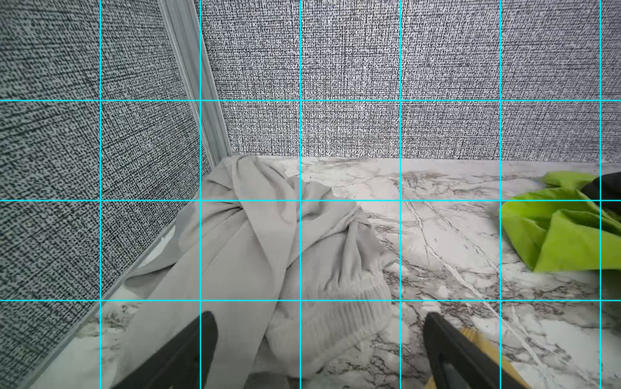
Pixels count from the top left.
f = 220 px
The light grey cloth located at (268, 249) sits 6.7 centimeters from the gripper's fingertips.
